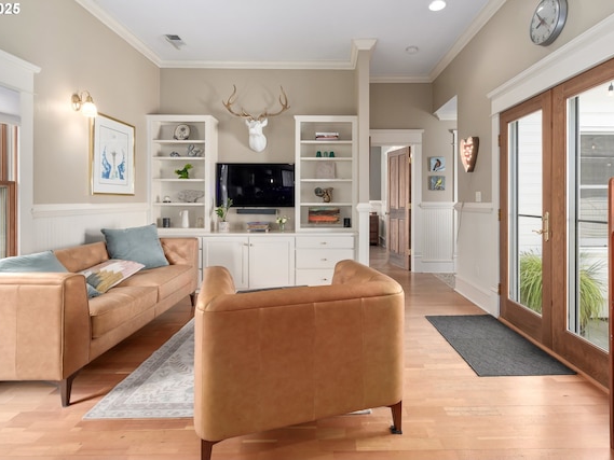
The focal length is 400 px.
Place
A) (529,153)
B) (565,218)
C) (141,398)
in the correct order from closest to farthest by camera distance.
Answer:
(141,398), (565,218), (529,153)

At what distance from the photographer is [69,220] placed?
3640 mm

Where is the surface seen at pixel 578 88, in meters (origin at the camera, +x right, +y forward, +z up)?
(1.80, 2.62, 0.94)

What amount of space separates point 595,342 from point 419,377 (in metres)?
1.15

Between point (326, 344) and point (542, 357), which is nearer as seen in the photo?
point (326, 344)

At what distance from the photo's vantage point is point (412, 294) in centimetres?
494

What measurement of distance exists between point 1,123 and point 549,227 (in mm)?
4065

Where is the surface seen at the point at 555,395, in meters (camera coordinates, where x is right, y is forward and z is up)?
(1.47, 2.35, -0.99)

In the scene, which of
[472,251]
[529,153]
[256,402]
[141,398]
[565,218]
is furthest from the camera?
[472,251]

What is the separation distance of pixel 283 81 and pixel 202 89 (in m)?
1.10

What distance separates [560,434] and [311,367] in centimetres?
132

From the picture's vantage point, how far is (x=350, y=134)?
5.37 meters

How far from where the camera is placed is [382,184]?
9.94 metres

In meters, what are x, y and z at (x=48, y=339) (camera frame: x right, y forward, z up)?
(-1.40, 2.21, -0.60)

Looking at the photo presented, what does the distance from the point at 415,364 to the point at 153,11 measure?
4097 millimetres

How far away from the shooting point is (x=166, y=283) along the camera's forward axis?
349cm

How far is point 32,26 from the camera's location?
3.11 metres

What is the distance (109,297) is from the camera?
9.08ft

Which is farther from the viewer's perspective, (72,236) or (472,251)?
(472,251)

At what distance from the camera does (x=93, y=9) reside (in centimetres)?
388

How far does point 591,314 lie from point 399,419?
1600mm

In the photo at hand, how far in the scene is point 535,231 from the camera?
3231mm

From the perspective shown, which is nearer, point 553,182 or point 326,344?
point 326,344
